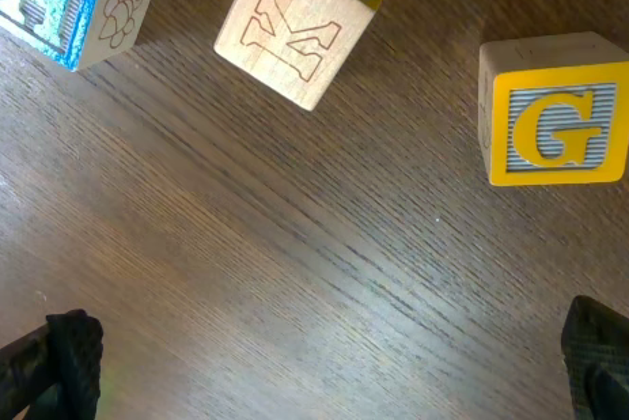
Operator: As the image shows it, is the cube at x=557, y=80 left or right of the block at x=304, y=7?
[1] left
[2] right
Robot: [2]
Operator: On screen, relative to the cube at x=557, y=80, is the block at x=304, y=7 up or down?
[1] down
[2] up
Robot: [2]
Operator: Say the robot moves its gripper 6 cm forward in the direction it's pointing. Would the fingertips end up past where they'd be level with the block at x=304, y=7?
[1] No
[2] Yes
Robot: [2]
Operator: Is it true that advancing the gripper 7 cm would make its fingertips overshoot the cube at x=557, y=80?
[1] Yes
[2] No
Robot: [1]
